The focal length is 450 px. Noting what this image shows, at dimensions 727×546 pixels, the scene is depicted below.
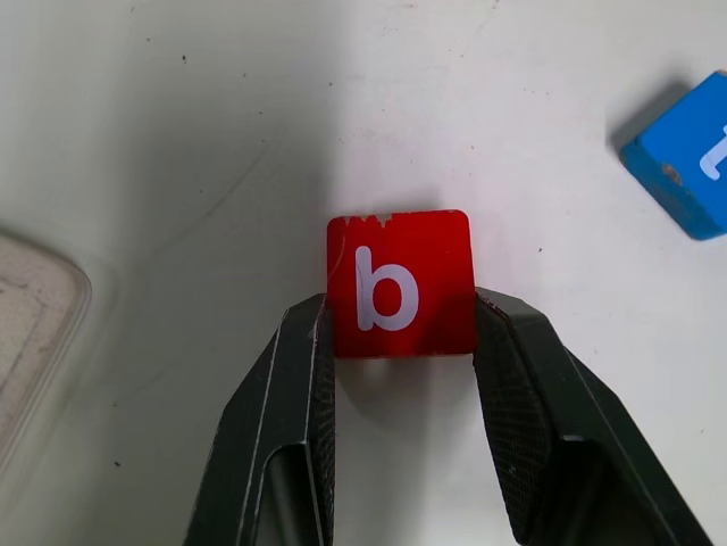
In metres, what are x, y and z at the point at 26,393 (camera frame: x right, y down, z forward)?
(-0.082, 0.030, 0.110)

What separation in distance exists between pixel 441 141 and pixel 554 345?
0.241 ft

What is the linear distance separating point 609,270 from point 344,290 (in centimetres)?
7.6

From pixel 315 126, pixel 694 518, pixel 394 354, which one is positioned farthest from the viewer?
pixel 315 126

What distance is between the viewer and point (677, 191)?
0.115 metres

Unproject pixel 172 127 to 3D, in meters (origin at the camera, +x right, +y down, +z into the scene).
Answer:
(-0.052, -0.040, 0.124)

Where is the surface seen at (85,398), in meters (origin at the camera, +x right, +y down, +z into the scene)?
(-0.068, 0.032, 0.112)

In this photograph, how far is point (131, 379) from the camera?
11.3 cm

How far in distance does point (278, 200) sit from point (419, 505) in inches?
3.36

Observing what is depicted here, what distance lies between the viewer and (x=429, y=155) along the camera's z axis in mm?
125

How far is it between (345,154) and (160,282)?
0.060 meters

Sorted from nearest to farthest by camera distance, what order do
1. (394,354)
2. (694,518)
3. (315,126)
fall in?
(694,518)
(394,354)
(315,126)

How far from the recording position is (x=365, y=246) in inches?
3.85

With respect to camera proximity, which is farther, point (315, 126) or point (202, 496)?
point (315, 126)

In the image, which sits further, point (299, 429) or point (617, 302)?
point (617, 302)

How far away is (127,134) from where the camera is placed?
0.123 meters

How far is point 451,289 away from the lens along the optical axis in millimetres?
94

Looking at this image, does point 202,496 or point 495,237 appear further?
point 495,237

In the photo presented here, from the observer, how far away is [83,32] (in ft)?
0.415

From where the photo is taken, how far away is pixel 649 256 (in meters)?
0.122

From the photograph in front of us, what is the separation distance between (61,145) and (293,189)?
0.064 meters

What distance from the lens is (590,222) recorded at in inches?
4.83

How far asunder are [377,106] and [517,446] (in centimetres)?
9.5
